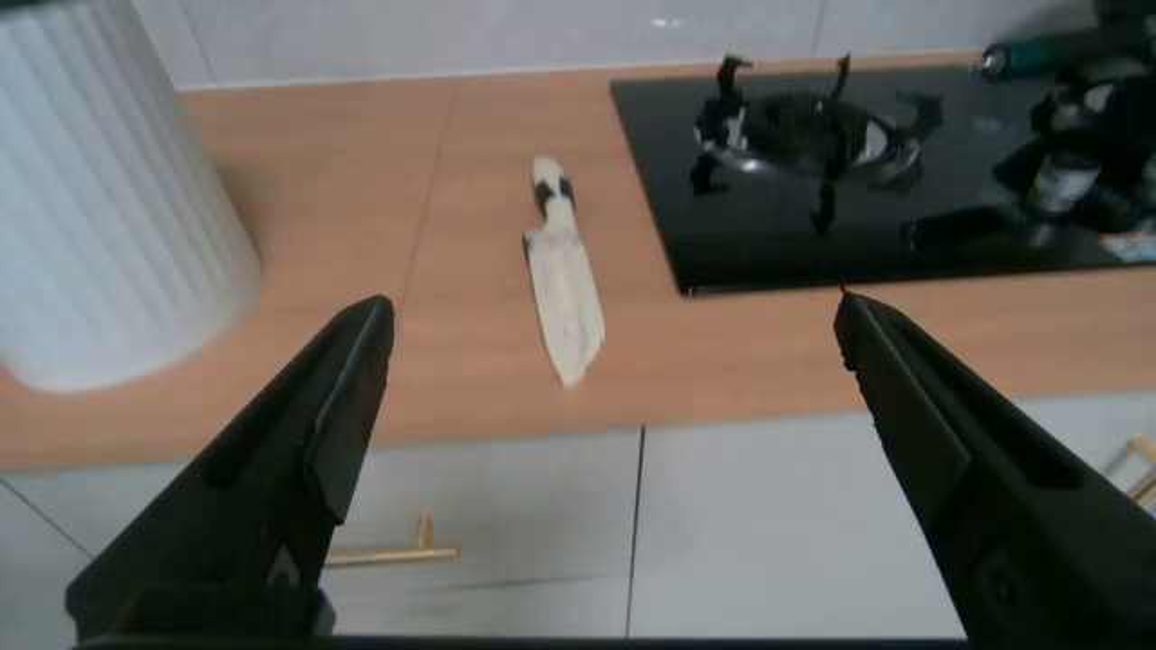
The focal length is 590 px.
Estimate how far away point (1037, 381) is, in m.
0.361
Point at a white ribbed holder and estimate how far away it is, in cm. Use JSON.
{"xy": [100, 199], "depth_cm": 32.9}
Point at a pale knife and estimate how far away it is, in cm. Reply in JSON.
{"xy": [562, 278], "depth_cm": 42.9}
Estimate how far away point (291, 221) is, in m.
0.507
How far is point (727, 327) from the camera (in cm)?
41.0
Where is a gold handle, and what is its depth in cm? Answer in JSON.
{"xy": [376, 557], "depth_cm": 43.6}
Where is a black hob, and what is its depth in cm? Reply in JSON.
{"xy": [867, 199], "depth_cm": 51.3}
